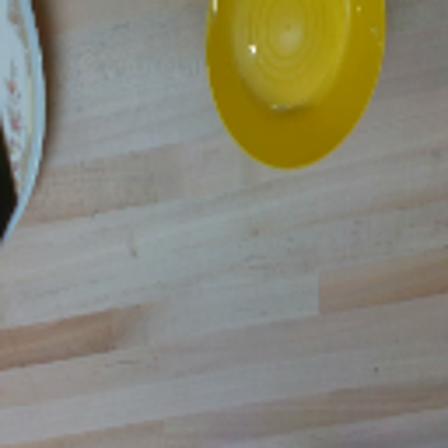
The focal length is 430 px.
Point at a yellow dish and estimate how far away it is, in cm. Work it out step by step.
Pixel: (288, 78)
Endpoints: (211, 84), (372, 84)
Apparent span = 372 − 211 = 161 px
Actual span ≈ 11.3 cm
Distance = focal length × actual span ÷ apparent span = 430 × 11.3 ÷ 161 = 30.2 cm
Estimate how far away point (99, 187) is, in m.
0.362
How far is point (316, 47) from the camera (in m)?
0.321
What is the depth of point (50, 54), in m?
0.326
